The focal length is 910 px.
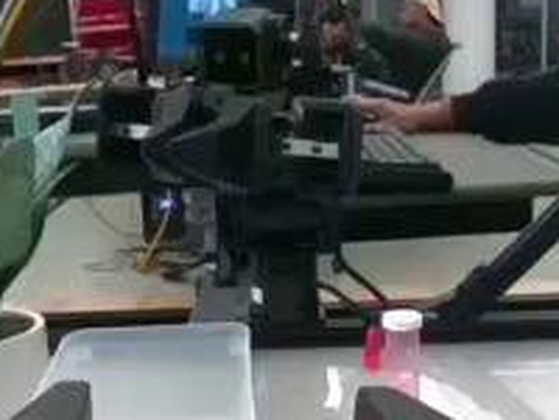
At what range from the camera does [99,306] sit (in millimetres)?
679

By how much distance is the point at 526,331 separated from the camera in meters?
0.626

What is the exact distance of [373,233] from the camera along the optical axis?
0.783 m

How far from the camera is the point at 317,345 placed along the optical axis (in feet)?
2.041

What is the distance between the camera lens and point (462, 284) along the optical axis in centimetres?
66.1

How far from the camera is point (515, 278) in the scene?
0.668 m

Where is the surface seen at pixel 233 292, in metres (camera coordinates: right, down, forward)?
(-0.036, 0.062, 0.678)

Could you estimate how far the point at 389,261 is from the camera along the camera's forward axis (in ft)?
2.426

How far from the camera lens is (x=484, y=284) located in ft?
2.155

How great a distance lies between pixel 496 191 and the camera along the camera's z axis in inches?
31.20
